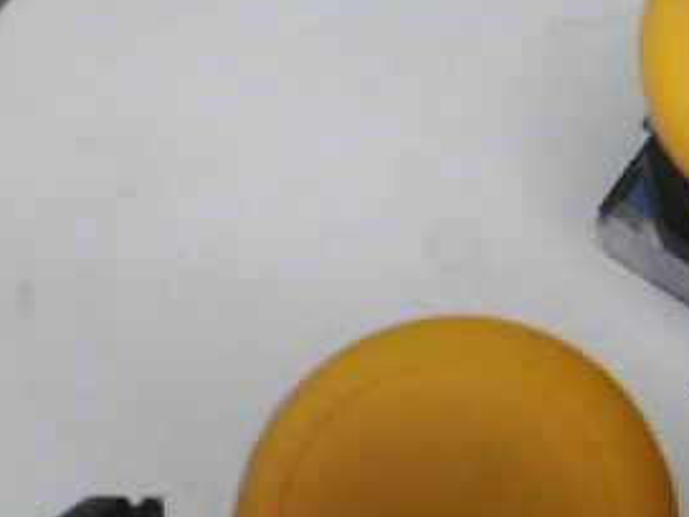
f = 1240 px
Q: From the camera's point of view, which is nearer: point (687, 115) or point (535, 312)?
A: point (687, 115)
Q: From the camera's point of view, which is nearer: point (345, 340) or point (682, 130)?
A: point (682, 130)
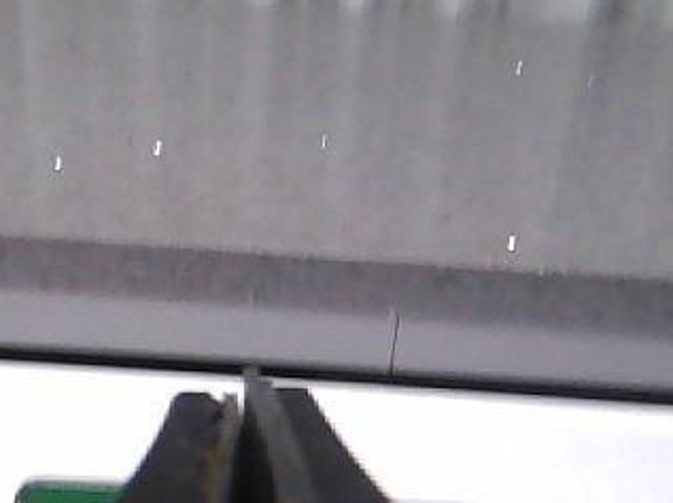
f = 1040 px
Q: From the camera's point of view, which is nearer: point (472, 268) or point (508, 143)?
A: point (472, 268)
